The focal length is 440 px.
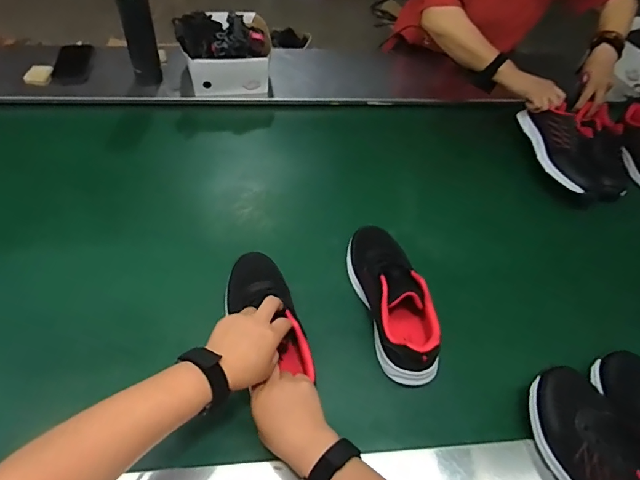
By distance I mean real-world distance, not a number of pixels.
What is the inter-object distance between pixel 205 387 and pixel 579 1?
4.222 ft

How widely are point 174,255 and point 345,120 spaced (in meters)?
0.524

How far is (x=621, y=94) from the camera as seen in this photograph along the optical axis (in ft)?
3.554

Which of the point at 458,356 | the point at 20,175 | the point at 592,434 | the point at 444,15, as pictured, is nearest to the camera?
the point at 592,434

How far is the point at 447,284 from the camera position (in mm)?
699

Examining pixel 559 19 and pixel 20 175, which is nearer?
pixel 20 175

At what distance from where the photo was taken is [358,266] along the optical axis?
0.688 m

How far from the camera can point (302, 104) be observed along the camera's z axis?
3.424ft

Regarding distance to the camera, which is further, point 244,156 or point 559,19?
point 559,19

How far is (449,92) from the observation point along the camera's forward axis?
111.1 centimetres

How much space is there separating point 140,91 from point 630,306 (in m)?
1.064

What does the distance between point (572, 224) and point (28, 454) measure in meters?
0.965

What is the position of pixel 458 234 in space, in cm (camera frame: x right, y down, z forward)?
(23.5, -0.9, 75.5)

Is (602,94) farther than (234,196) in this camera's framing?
Yes

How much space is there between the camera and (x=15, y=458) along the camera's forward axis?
32.1cm

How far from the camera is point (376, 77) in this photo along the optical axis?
3.635ft

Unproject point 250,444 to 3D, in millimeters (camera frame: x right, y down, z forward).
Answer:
(-87, 255, 541)

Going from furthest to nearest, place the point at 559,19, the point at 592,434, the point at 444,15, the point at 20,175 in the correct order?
the point at 559,19 → the point at 444,15 → the point at 20,175 → the point at 592,434

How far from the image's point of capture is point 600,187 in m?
0.879

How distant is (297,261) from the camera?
743 millimetres

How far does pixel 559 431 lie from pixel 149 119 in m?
0.920

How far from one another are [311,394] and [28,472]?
0.901ft

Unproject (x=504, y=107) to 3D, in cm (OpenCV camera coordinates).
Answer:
(42.6, -30.8, 103.5)
